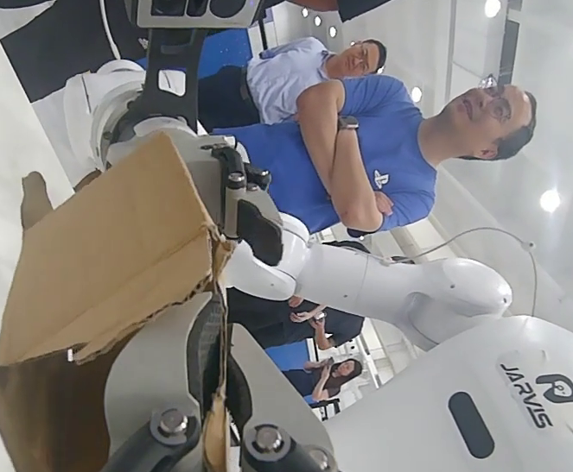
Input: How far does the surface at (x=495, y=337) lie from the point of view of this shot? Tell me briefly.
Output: About 449 millimetres.
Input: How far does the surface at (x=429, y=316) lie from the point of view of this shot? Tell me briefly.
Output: About 591 millimetres.
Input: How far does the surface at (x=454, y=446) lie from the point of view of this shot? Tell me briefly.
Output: About 379 millimetres.
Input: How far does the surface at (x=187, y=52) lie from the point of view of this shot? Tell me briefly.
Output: About 270 millimetres.
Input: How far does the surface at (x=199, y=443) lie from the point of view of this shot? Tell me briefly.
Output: About 80 millimetres.
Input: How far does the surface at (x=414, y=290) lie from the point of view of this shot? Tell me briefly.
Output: About 595 millimetres.
